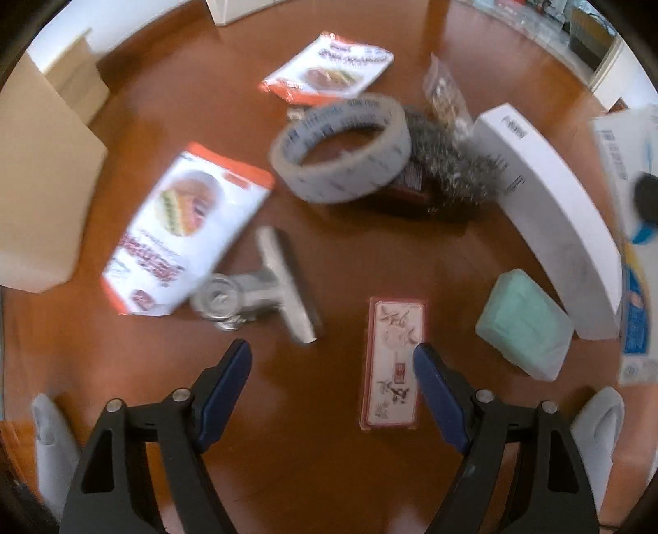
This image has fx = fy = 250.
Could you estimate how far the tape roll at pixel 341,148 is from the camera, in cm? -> 18.5 cm
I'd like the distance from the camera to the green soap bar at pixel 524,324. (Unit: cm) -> 12.6 cm
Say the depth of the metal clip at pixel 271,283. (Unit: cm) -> 14.9 cm
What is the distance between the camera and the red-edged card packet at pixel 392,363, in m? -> 0.120 m
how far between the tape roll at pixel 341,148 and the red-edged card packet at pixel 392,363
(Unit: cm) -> 16.3 cm
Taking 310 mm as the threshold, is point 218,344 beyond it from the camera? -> No
